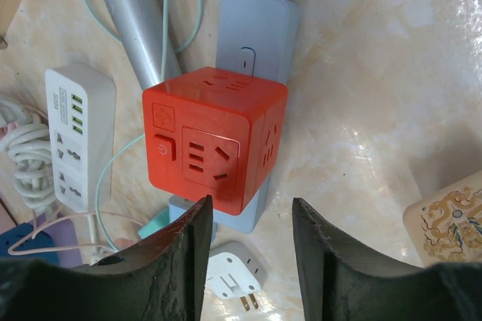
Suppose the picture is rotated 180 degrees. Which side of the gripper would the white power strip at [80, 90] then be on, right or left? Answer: Right.
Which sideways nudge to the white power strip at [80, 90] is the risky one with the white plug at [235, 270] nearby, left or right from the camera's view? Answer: Right.
